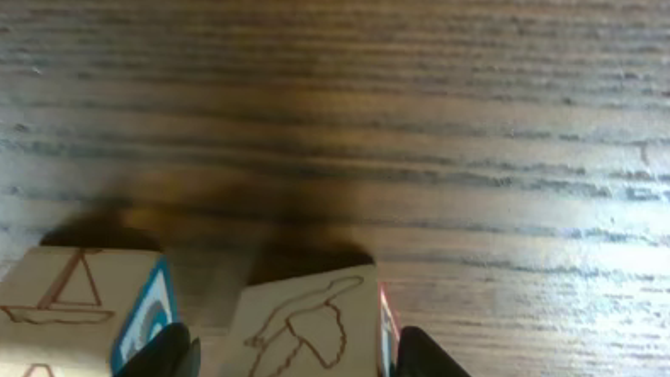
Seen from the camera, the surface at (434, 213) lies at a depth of eleven centimetres.
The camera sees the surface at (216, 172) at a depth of eleven centimetres.
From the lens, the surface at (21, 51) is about ten centimetres away.
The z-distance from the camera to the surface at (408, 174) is eleven centimetres.
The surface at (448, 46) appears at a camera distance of nine centimetres.
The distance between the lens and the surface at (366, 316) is ten centimetres.
